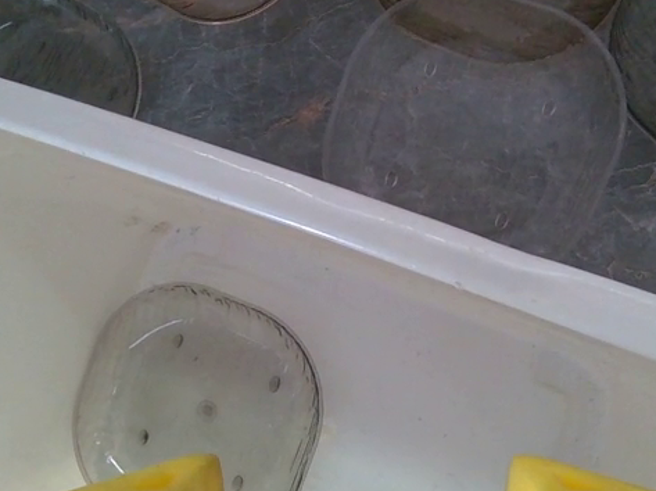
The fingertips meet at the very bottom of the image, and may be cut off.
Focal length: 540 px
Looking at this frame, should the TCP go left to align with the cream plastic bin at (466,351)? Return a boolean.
False

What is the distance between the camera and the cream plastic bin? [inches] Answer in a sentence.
Along the camera's viewing axis, the cream plastic bin is 11.8 inches out.

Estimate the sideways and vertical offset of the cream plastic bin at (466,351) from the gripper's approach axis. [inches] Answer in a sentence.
The alignment correction needed for the cream plastic bin at (466,351) in the gripper's own frame is 2.2 inches right and 3.7 inches down.

